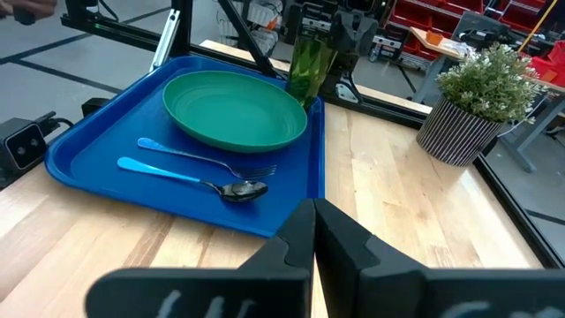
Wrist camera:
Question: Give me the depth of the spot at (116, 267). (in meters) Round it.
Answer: It's roughly 0.27 m from the lens.

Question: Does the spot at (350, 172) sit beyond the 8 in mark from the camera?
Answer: yep

